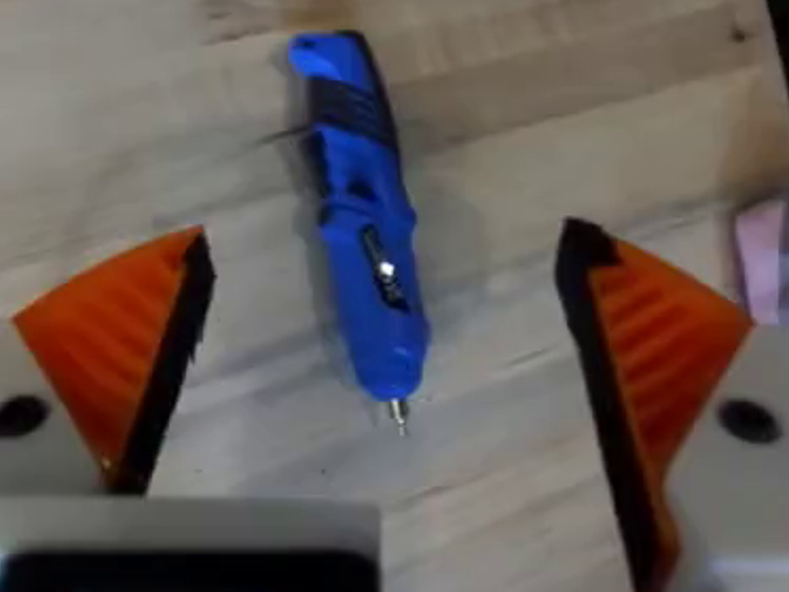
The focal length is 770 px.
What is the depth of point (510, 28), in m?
0.49
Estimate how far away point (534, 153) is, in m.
0.49
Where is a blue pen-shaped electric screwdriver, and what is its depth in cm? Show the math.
Location: (367, 220)
Edge pixels: (330, 33), (405, 417)
Size in pixels = √((405 - 330)² + (417 - 33)²) = 391 px
True size ≈ 22.3 cm
Distance = focal length · true size / size in pixels = 770 · 22.3 / 391 = 43.9 cm
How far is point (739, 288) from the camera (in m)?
0.53
